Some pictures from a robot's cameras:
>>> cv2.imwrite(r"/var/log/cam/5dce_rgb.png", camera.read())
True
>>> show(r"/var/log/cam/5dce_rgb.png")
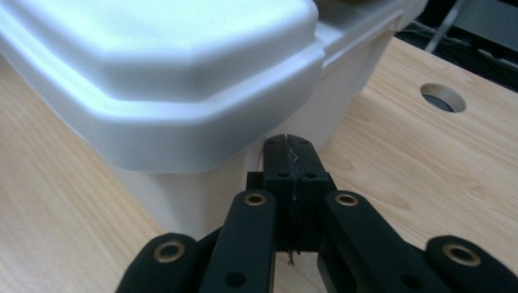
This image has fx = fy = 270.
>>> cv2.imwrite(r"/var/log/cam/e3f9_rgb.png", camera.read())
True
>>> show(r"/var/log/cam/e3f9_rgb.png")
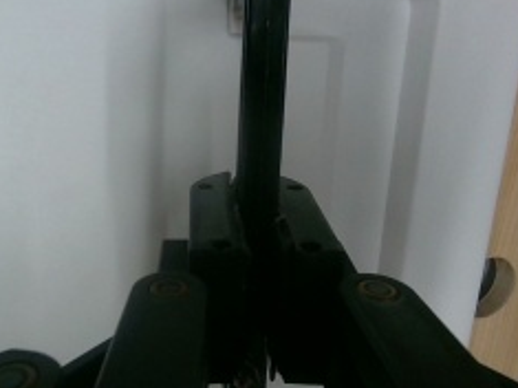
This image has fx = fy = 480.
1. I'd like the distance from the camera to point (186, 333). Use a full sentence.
Point (186, 333) lies at roughly 64 millimeters from the camera.
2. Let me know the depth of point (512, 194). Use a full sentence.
Judging by eye, point (512, 194) is 365 millimeters from the camera.
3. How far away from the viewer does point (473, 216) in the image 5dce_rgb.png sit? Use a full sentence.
The camera sees point (473, 216) in the image 5dce_rgb.png at a depth of 203 millimeters.
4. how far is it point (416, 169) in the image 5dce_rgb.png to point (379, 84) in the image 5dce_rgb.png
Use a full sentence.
Measured point to point, point (416, 169) in the image 5dce_rgb.png and point (379, 84) in the image 5dce_rgb.png are 113 millimeters apart.
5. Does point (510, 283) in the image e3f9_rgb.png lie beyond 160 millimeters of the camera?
Yep.
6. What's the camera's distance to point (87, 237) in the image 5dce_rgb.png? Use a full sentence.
The picture puts point (87, 237) in the image 5dce_rgb.png at a depth of 163 millimeters.
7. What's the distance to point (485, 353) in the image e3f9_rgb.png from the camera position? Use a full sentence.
The picture puts point (485, 353) in the image e3f9_rgb.png at a depth of 404 millimeters.
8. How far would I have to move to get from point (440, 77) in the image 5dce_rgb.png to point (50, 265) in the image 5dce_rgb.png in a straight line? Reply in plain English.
Straight-line distance, point (440, 77) in the image 5dce_rgb.png to point (50, 265) in the image 5dce_rgb.png: 410 millimeters.
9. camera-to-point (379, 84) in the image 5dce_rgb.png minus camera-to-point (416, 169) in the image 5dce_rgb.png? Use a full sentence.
The depth gap between point (416, 169) in the image 5dce_rgb.png and the farther point (379, 84) in the image 5dce_rgb.png is 70 millimeters.
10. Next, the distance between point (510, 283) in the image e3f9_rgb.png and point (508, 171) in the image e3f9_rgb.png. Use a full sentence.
The distance separating point (510, 283) in the image e3f9_rgb.png and point (508, 171) in the image e3f9_rgb.png is roughly 94 millimeters.
